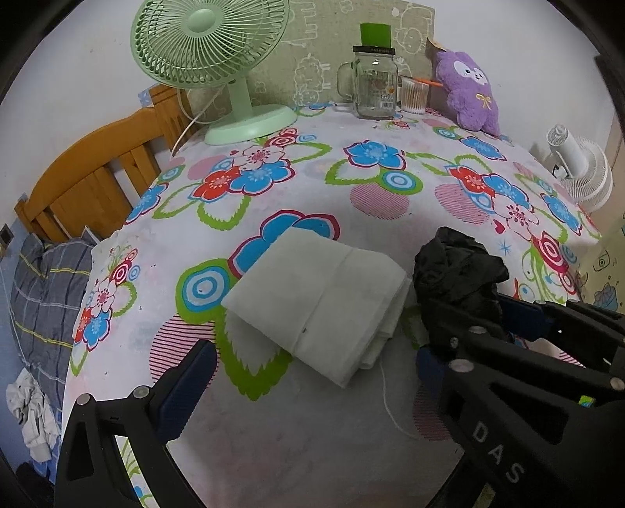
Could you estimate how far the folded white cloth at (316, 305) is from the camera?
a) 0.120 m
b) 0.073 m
a
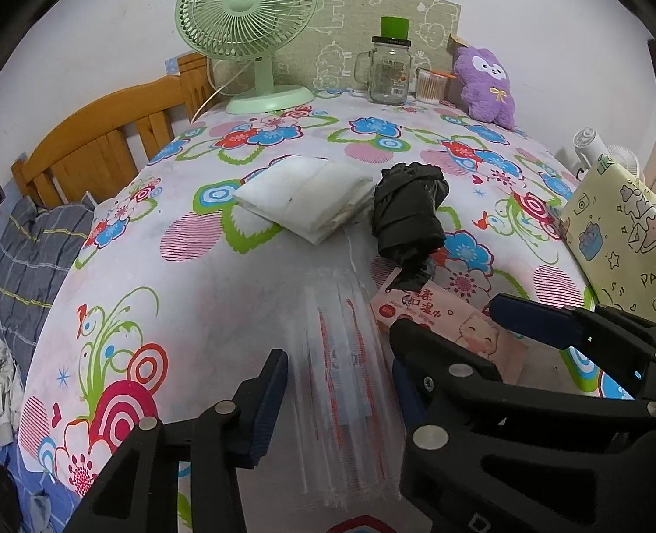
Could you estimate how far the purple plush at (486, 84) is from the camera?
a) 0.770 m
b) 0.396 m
b
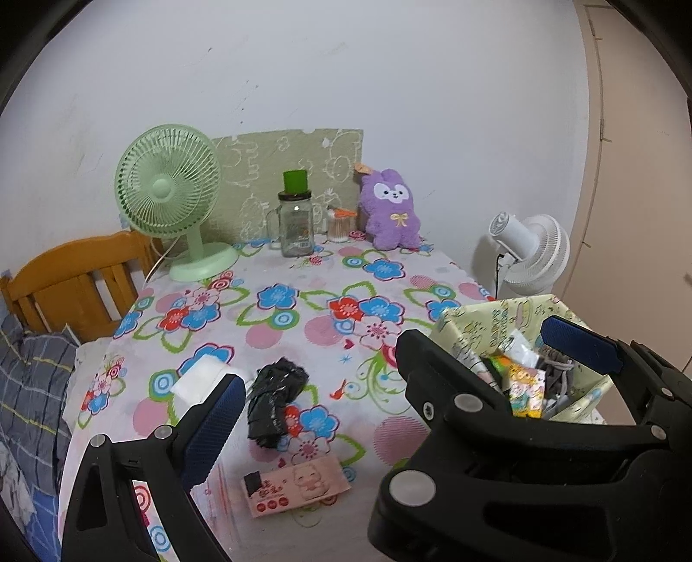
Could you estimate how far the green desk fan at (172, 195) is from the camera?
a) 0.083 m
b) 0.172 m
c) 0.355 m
c
